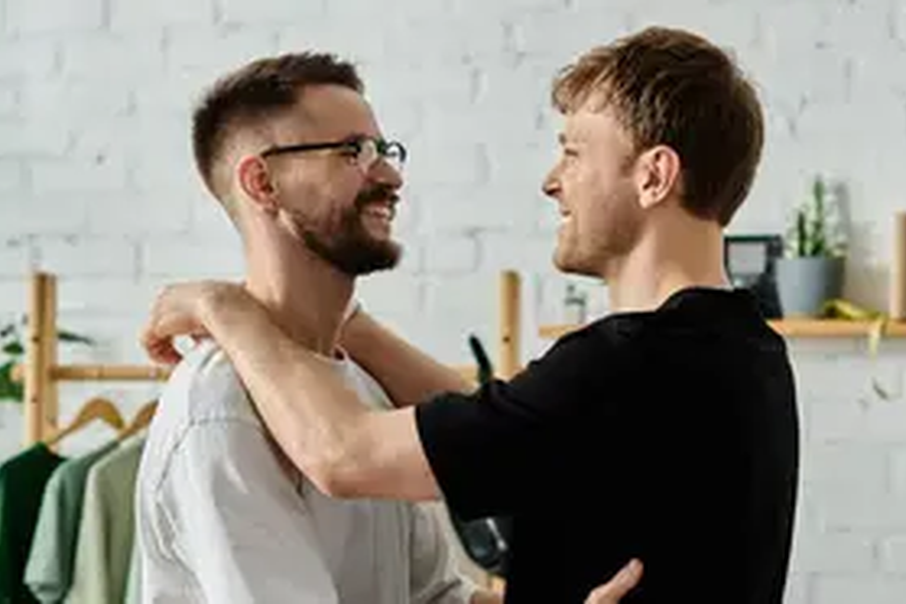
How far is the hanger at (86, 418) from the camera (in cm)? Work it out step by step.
Edge pixels: (40, 440), (124, 417)
Actual size ≈ 15.1 cm
Size in the image = sqrt((124 - 40)^2 + (440 - 417)^2) = 87 px
Focal length ≈ 2400 px
Depth = focal length * actual size / size in the image = 2400 * 15.1 / 87 = 416.6 cm
